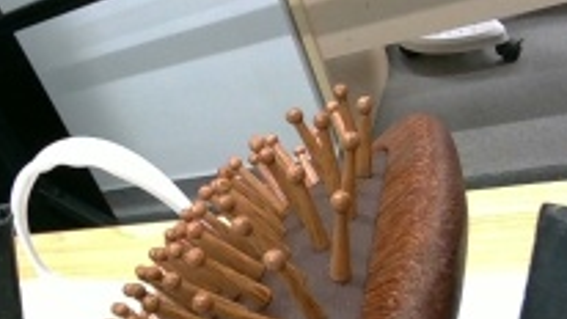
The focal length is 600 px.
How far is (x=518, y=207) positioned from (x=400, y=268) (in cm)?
29.7

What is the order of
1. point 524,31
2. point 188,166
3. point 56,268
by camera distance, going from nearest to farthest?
point 56,268 < point 188,166 < point 524,31

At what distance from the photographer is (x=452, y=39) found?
180.0cm

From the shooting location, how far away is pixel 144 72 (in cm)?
151.3

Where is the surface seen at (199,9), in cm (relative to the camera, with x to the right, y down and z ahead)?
(-19.7, -34.5, 138.9)

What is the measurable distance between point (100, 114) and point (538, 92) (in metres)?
1.138

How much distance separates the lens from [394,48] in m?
2.050

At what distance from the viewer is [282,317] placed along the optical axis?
0.077 metres

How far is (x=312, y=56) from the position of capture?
1399mm

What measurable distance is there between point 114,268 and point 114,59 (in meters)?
1.171

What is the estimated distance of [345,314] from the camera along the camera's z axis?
0.280 feet

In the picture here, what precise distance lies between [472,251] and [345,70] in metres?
1.252

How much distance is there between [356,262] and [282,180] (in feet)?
0.053

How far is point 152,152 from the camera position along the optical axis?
1.643 meters

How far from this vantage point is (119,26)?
146.5 cm

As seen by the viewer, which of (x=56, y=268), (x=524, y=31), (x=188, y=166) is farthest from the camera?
(x=524, y=31)

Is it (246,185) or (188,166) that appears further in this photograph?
(188,166)

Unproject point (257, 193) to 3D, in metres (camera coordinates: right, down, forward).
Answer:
(-0.004, 0.005, 0.091)

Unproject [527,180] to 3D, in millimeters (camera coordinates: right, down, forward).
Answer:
(505, 45, 1313)

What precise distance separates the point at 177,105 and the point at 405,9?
0.602 metres

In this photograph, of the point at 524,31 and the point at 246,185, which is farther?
the point at 524,31

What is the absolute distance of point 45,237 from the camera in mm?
528
